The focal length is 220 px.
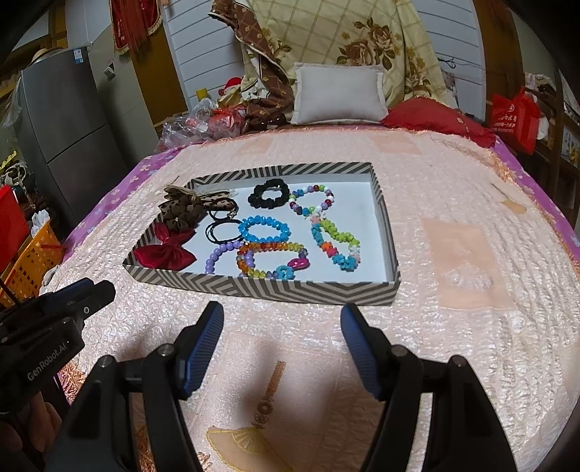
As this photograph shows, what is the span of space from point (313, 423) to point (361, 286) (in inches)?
4.53

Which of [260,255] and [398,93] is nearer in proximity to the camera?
[260,255]

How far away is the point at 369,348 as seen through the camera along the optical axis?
7.8cm

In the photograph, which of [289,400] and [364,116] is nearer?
[289,400]

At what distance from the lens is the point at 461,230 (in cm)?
22.3

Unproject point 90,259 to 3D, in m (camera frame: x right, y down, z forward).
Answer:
(-0.415, 0.025, 0.355)

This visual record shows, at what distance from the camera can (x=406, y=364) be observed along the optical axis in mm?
64

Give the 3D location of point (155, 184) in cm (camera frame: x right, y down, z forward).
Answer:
(-35.9, -18.1, 54.8)

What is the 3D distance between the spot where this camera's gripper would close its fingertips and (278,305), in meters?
0.082

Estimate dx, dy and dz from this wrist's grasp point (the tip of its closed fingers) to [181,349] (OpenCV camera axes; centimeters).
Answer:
(-4.1, 0.4, -5.2)

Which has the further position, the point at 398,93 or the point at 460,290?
the point at 398,93

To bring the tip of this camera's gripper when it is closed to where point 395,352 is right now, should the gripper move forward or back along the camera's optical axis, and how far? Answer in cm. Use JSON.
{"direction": "back", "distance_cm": 5.8}

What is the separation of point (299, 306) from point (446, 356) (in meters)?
0.148

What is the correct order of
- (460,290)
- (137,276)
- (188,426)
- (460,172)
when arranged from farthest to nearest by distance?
(460,172) → (137,276) → (460,290) → (188,426)

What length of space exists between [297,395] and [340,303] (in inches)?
3.54

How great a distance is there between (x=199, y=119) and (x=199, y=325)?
3.594ft

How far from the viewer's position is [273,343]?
182 millimetres

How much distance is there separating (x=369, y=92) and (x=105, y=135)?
5.104 feet

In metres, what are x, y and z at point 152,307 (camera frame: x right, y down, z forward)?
(-0.158, 0.073, 0.235)

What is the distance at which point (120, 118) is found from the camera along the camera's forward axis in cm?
120.0

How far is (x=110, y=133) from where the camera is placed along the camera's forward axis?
1.016 metres

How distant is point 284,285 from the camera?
0.609 feet

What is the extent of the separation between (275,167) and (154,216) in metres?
0.271

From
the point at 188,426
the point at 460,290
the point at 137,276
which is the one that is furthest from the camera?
the point at 137,276

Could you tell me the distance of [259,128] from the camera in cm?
87.6

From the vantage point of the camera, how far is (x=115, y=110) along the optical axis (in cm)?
114.6

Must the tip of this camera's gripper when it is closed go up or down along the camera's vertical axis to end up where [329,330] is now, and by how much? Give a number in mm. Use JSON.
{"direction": "down", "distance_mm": 35}
